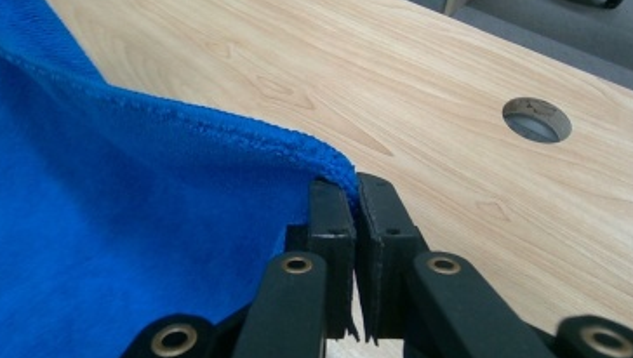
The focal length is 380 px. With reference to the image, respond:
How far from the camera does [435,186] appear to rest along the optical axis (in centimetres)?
24.9

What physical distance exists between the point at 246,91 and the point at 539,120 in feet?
0.75

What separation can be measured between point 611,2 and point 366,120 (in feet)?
5.68

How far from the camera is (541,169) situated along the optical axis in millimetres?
258

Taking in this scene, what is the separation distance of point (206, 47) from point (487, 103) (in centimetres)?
24.5

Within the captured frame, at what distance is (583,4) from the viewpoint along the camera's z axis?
4.864 feet

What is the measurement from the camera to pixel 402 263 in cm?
7.6

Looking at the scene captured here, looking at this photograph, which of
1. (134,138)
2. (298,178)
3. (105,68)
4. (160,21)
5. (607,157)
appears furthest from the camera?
(160,21)

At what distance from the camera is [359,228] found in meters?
0.09

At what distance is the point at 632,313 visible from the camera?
0.20m

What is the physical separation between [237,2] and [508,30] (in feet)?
4.32

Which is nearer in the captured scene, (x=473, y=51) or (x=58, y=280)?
(x=58, y=280)

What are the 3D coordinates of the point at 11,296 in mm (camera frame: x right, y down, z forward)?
(-153, 59, 187)

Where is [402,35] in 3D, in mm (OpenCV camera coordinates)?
(80, -134, 353)

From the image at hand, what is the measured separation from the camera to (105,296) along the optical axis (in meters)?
0.18

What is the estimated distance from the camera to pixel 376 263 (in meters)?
0.08

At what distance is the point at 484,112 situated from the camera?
11.47 inches

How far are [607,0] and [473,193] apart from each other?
1749mm

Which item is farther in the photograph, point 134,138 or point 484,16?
point 484,16

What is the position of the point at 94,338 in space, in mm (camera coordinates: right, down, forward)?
(-102, 73, 172)

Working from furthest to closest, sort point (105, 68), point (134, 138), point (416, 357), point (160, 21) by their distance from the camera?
point (160, 21) > point (105, 68) > point (134, 138) > point (416, 357)

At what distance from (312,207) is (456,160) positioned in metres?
0.20

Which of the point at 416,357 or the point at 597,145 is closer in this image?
the point at 416,357
